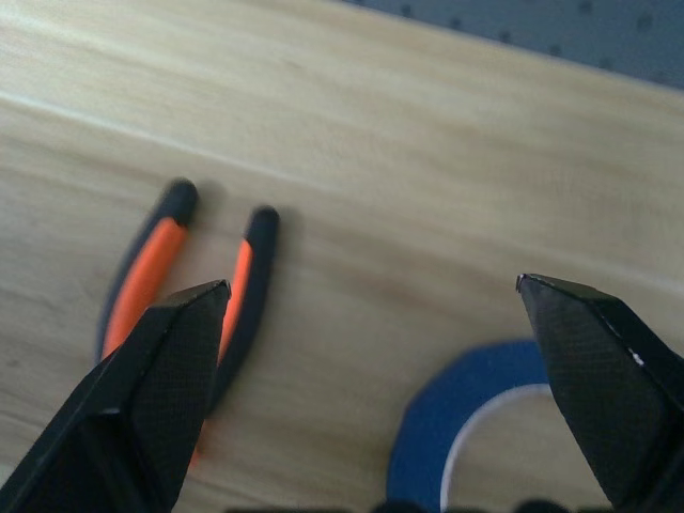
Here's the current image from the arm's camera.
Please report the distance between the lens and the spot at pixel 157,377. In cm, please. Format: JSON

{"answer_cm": 6.6}

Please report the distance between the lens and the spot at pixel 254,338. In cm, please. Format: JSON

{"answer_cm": 14.9}

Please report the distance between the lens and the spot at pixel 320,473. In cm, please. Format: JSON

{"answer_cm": 13.6}

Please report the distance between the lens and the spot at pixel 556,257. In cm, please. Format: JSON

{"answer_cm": 17.2}

